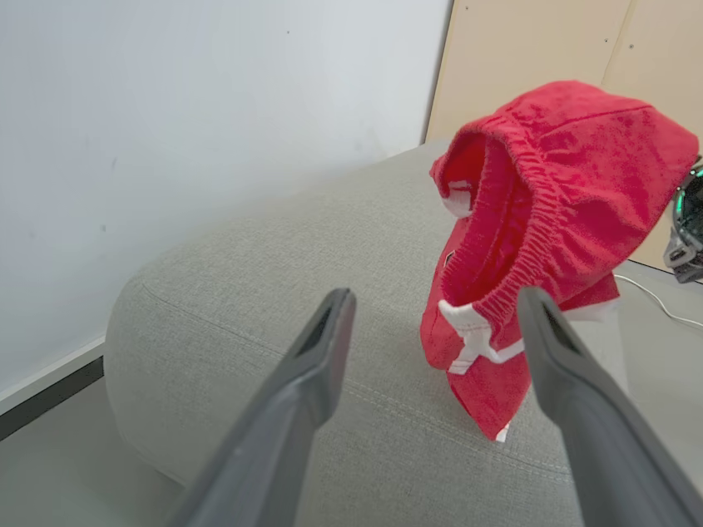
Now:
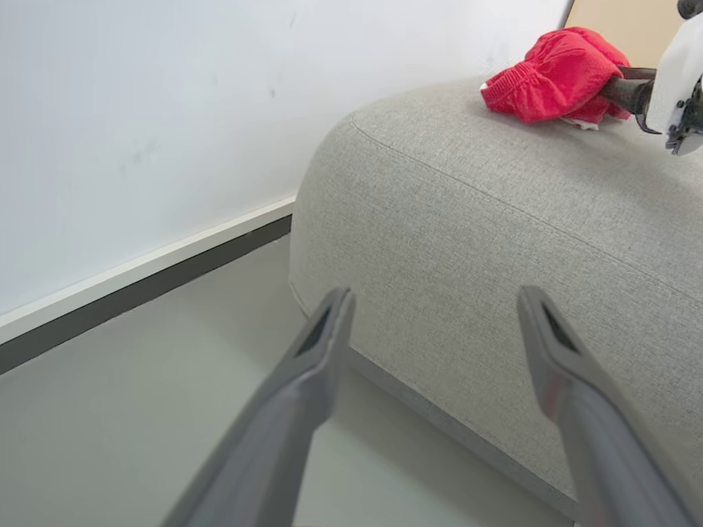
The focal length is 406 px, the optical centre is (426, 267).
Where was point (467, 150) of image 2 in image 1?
[234, 299]
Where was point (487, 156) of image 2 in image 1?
[252, 302]
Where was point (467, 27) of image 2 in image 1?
[320, 128]
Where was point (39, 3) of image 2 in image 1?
out of view
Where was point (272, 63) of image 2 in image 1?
[95, 206]
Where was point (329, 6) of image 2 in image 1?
[151, 145]
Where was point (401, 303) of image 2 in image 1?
[196, 441]
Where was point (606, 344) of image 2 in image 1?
[351, 464]
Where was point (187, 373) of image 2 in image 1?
[21, 525]
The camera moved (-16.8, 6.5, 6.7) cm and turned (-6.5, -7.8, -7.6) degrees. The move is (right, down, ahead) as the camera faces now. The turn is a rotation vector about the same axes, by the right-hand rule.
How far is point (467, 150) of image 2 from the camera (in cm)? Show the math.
Same point in image 1: (234, 299)
Lens distortion: small
Without the rotation = (234, 299) rotated by (6.5, 7.8, 7.6) degrees = (298, 232)
Parallax in x = 298 - 467 = -169 px
Pixels from centre = 298 - 426 = -128 px
Depth = (focal length × move right - pixels from centre × move ahead) / parallax = (406 × (-16.8) - (-128) × 6.7) / (-169) = (-6820.8 - (-857.6)) / (-169) = -5963.2 / (-169) = 35.3 cm
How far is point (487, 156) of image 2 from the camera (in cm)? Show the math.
Same point in image 1: (252, 302)
Lens distortion: small
Without the rotation = (252, 302) rotated by (6.5, 7.8, 7.6) degrees = (314, 237)
Parallax in x = 314 - 487 = -173 px
Pixels from centre = 314 - 426 = -112 px
Depth = (focal length × move right - pixels from centre × move ahead) / parallax = (406 × (-16.8) - (-112) × 6.7) / (-173) = (-6820.8 - (-750.4)) / (-173) = -6070.4 / (-173) = 35.1 cm
